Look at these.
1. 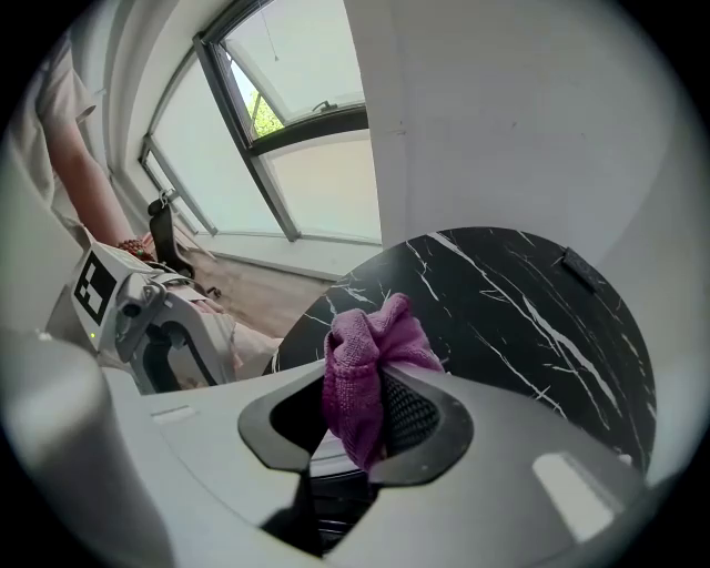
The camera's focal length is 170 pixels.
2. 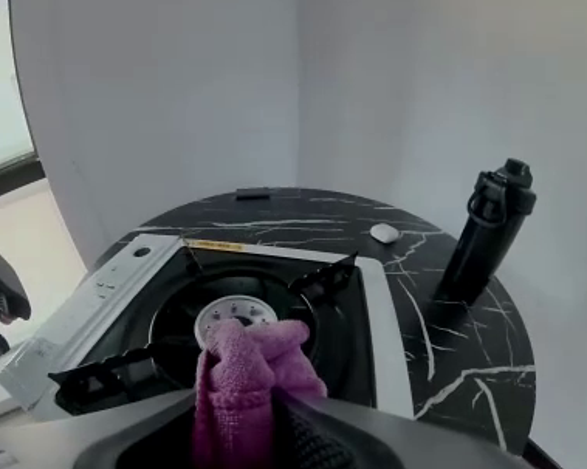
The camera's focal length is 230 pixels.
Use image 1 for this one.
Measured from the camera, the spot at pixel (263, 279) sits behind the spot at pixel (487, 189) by 101.1cm.
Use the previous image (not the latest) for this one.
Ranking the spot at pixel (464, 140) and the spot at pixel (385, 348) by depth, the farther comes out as the spot at pixel (464, 140).
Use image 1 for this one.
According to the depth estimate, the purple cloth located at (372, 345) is 9.4cm from the camera.
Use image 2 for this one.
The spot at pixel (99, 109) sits 52.6cm from the camera.
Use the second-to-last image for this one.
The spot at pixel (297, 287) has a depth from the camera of 127.8cm.
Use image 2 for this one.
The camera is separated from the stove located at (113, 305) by 16.9cm.
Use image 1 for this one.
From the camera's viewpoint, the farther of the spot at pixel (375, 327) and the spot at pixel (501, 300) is the spot at pixel (501, 300).
